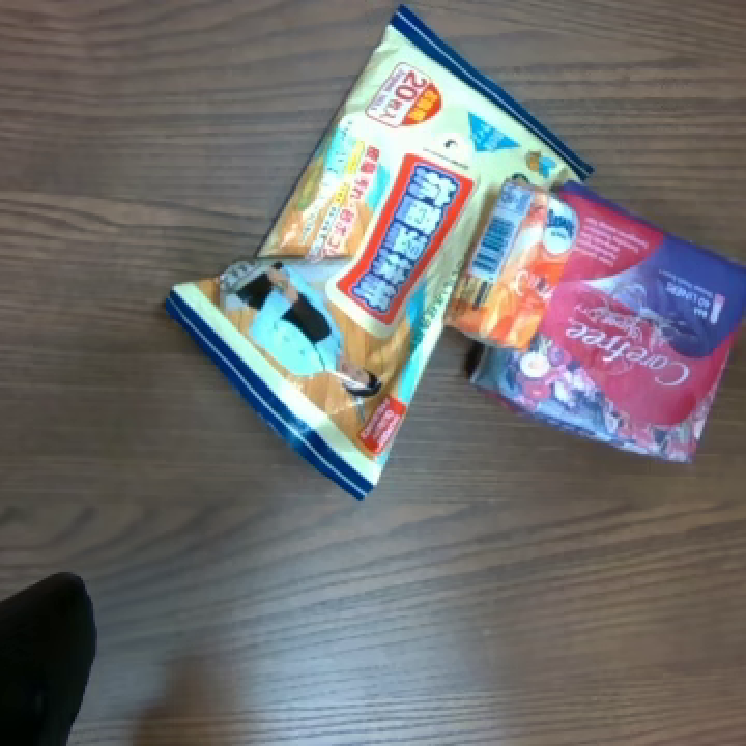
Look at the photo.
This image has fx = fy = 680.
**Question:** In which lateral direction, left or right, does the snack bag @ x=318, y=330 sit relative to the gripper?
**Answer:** left

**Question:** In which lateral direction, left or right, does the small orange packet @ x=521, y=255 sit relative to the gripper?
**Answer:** right

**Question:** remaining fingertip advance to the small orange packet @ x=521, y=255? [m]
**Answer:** 0.231 metres

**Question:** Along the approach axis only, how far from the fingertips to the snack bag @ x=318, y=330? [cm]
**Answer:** 23.9 centimetres

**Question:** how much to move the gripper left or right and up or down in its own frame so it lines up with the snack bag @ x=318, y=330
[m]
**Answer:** left: 0.057 metres, down: 0.055 metres

